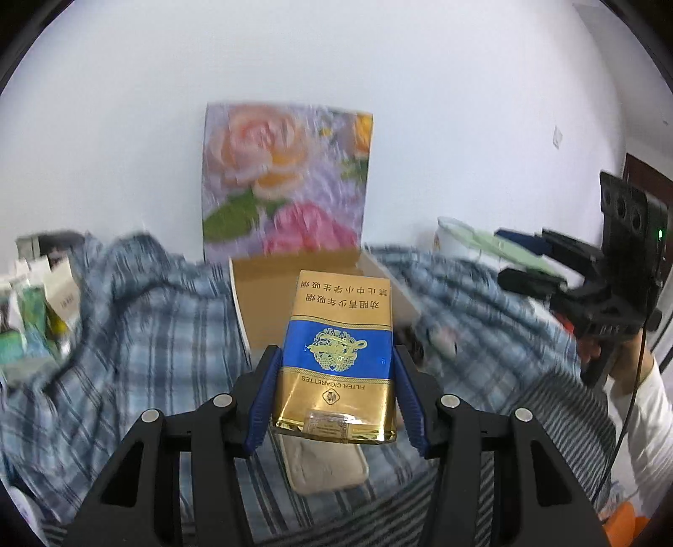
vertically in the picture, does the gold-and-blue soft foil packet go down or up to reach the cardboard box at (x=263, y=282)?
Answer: up
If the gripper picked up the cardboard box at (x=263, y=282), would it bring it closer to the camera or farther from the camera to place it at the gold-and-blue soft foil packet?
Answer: closer
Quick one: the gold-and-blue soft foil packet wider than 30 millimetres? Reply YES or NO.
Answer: YES
